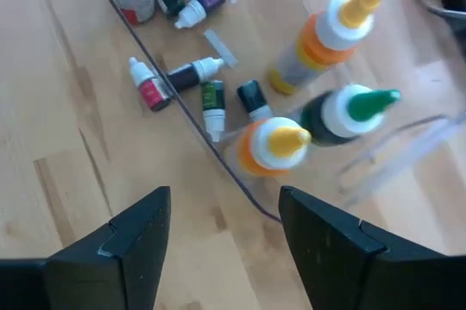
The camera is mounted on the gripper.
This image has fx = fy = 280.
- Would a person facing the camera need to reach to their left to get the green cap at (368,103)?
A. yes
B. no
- A
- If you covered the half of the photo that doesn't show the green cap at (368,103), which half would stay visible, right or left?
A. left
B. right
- B
